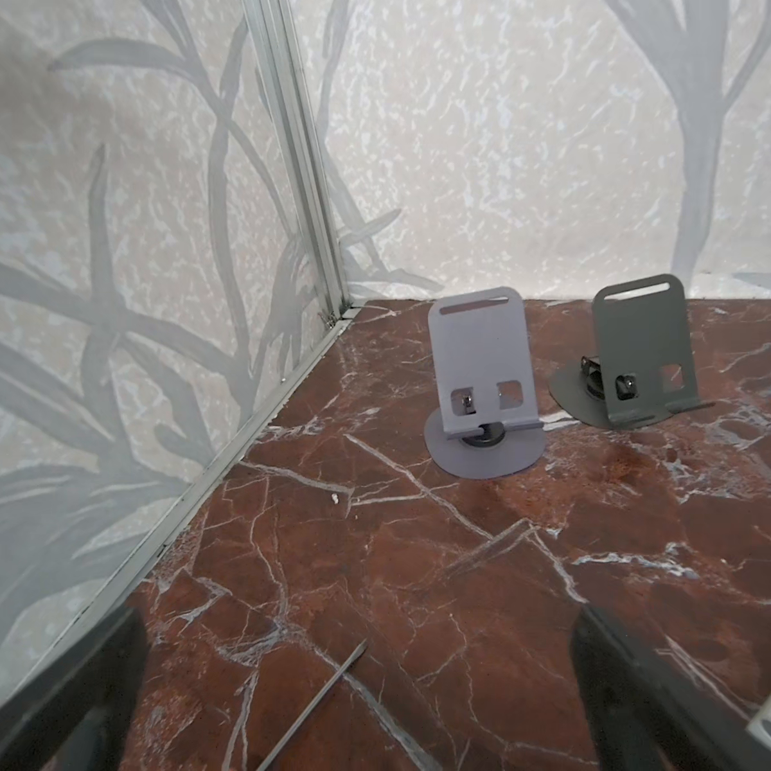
distance from camera to the grey stand at (491, 335)?
1) 10.5 inches
2) 16.9 inches
3) 4.0 inches
4) 6.5 inches
1
how wide would u say the grey stand at (491, 335) is
1) 1.2 inches
2) 2.3 inches
2
Next: overall length of the grey stand at (491, 335).
1) 4.6 inches
2) 2.7 inches
3) 1.6 inches
1
